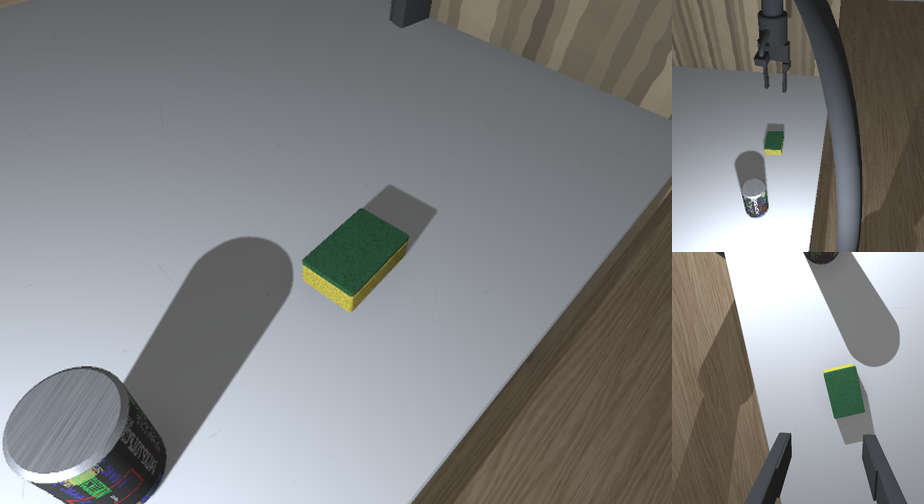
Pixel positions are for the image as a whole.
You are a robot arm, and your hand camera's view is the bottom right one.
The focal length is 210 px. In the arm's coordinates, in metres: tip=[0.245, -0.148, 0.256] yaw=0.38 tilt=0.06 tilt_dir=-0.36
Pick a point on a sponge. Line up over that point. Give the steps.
Sponge: at (844, 391)
Where the gripper would land: (821, 363)
Error right in the picture ~ 0.048 m
Error up in the picture ~ -0.050 m
Picture right, in the arm's axes = (cos(yaw), sin(yaw)) = (cos(0.38), sin(0.38)) = (0.929, 0.371)
Picture up, in the arm's axes = (-sin(yaw), cos(yaw)) = (-0.371, 0.929)
Move = error right * picture right + error up * picture up = 0.048 * (0.929, 0.371) + (-0.050) * (-0.371, 0.929) = (0.063, -0.029) m
Goal = tip + move = (0.245, -0.148) + (0.063, -0.029) = (0.308, -0.177) m
Distance to move = sqrt(0.063**2 + (-0.029)**2) = 0.069 m
Lined up before moving (within 0.02 m)? 0.069 >= 0.02, so no
